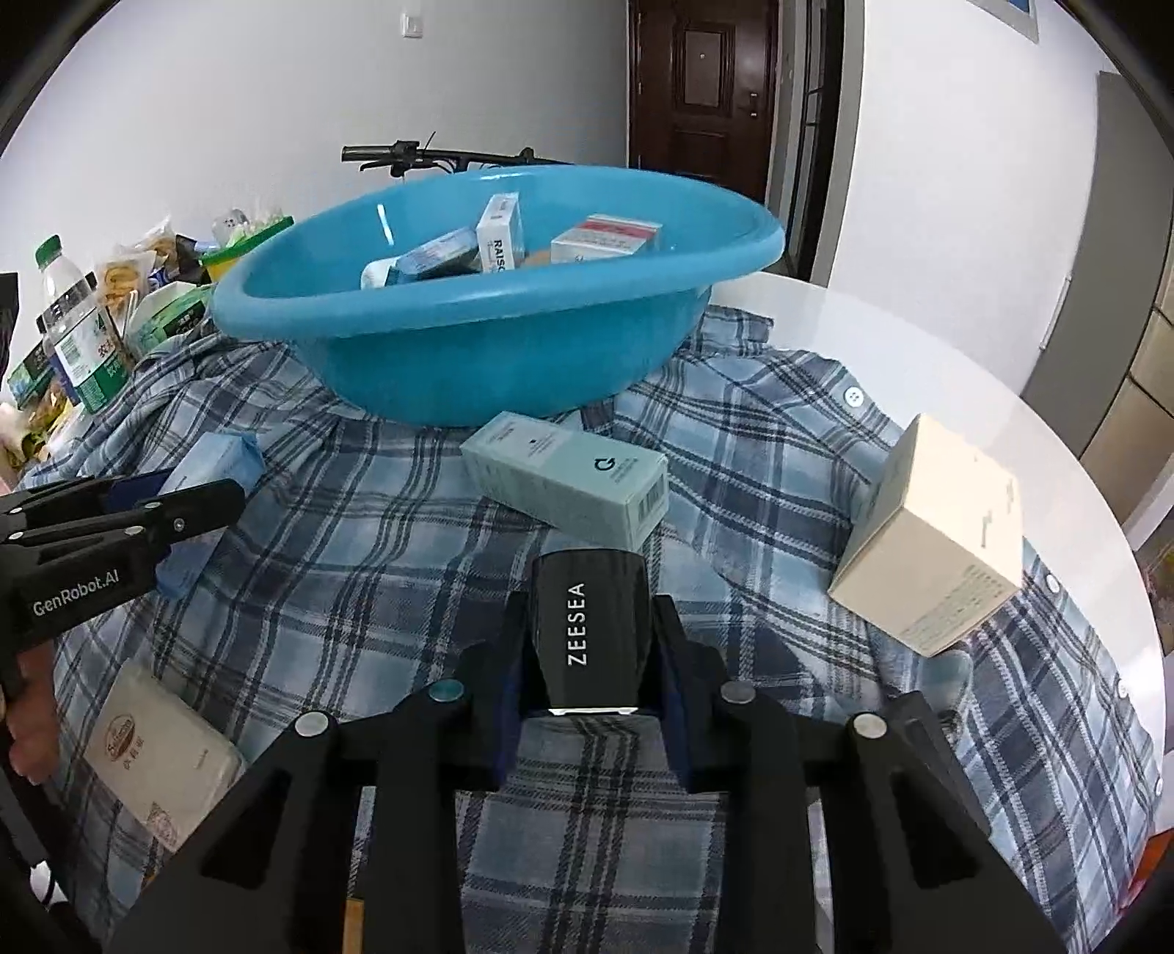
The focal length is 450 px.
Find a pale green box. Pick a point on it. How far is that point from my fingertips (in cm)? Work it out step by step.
Where the fingertips would meet: at (588, 615), depth ≈ 12.9 cm
Pale green box: at (596, 488), depth ≈ 14.5 cm
Forward = object depth - fingertip depth = 14.5 - 12.9 = 1.6 cm
Right of the fingertips ≈ 0.3 cm
Down from the fingertips ≈ -3.7 cm
Total distance = sqrt(forward^2 + right^2 + down^2) = sqrt(1.6^2 + 0.3^2 + (-3.7)^2) = 4.0 cm
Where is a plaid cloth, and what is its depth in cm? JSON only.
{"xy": [365, 564], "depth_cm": 16.4}
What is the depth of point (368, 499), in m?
0.197
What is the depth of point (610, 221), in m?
0.288
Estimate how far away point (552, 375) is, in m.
0.187
